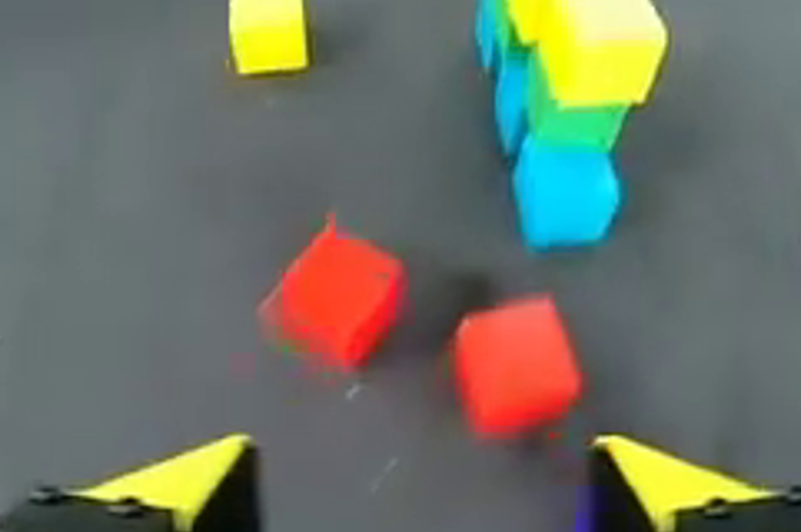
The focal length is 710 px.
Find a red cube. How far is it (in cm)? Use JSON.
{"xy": [520, 377], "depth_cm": 19.8}
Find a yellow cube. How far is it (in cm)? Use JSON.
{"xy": [270, 38], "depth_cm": 28.6}
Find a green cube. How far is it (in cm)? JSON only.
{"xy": [566, 128], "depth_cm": 23.2}
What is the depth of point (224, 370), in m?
0.222
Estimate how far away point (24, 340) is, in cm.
22.0
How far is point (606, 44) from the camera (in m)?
0.202
